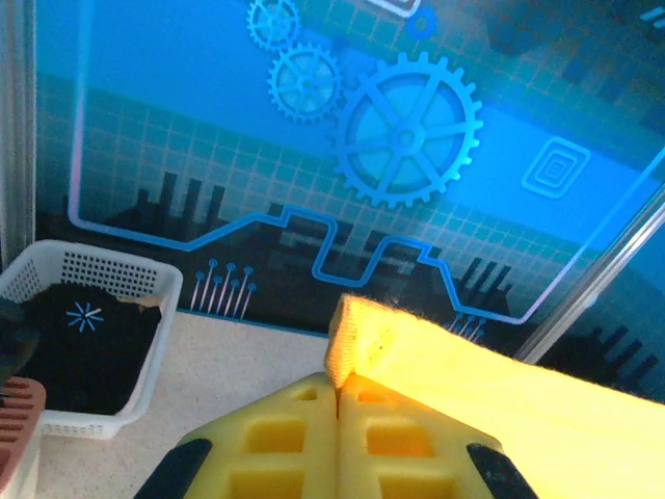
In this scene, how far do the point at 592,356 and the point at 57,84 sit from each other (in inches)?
47.26

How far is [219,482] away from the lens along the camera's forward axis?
5.4cm

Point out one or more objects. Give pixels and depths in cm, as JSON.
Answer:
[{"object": "blue backdrop", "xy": [405, 135], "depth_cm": 73.3}]

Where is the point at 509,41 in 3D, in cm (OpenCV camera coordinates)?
(29.4, -34.5, 66.4)

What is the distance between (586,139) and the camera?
784 mm

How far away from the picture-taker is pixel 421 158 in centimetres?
76.3

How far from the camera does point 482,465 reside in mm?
57

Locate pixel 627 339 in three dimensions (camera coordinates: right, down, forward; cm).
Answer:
(65.5, 20.1, 89.0)

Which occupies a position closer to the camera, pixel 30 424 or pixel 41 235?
pixel 30 424

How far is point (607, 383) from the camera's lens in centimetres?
90.9

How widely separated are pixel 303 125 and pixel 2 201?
504 mm

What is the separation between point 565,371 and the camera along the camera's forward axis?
100.8cm

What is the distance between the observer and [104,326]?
0.663m

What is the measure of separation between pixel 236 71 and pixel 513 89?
1.571 ft

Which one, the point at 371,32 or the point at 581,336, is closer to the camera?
the point at 371,32

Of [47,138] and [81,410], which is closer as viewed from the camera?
[81,410]

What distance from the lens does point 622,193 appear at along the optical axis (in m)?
0.864

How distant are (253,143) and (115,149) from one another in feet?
0.741
